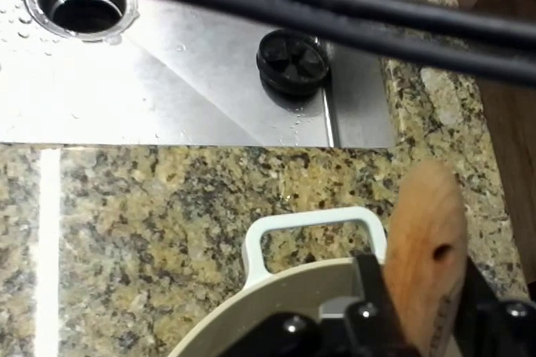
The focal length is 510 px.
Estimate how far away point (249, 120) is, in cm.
58.6
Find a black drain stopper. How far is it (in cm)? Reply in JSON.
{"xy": [291, 58], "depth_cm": 59.5}
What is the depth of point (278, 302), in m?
0.28
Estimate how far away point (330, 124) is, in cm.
60.7
